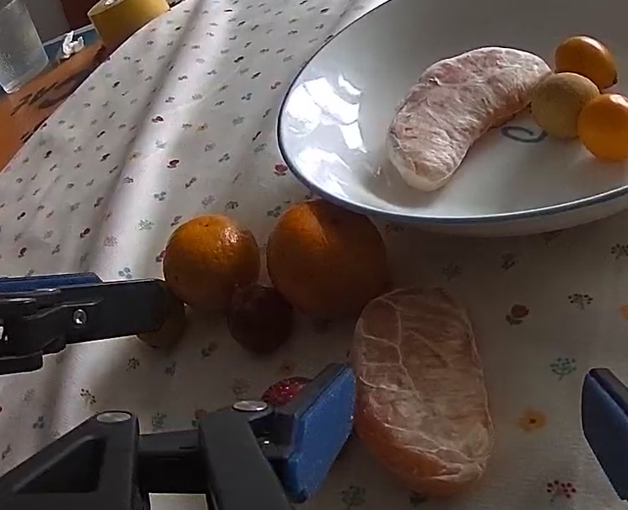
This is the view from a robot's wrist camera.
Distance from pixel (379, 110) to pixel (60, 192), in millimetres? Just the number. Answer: 240
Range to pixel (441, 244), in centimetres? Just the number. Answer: 23.1
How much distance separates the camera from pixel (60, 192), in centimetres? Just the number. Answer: 41.0
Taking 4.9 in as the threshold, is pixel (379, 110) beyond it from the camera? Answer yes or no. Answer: yes
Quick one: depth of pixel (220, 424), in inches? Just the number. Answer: 3.7
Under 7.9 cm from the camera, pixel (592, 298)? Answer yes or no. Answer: no
